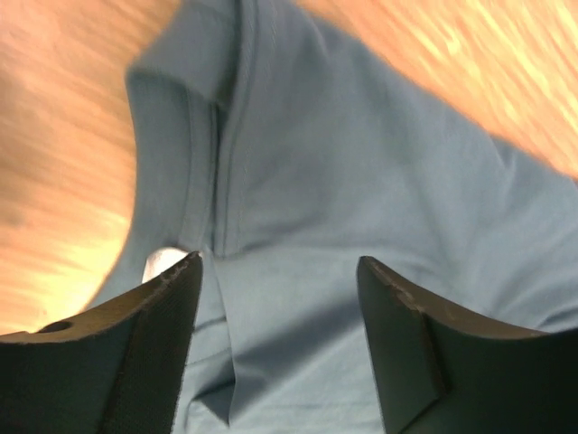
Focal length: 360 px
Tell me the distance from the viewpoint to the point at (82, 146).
approx. 134 mm
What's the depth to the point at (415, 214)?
approx. 191 mm
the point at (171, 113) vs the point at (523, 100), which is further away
the point at (523, 100)
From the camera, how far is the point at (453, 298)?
approx. 235 mm
